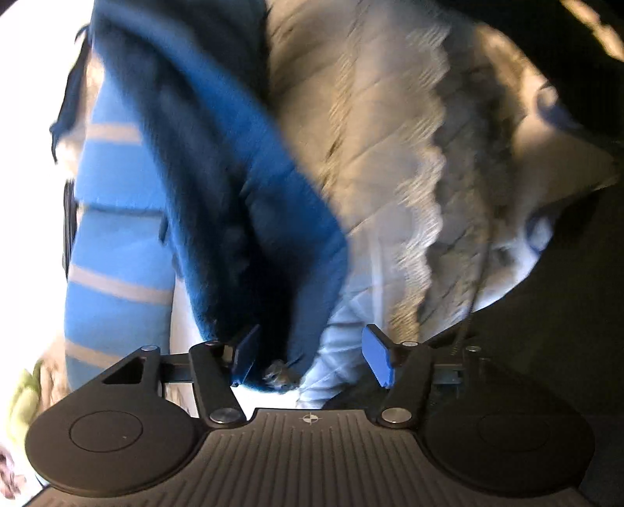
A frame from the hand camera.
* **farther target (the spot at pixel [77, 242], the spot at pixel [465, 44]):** the spot at pixel [77, 242]
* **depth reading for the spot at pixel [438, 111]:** 0.215 m
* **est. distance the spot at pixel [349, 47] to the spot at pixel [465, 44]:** 0.157 m
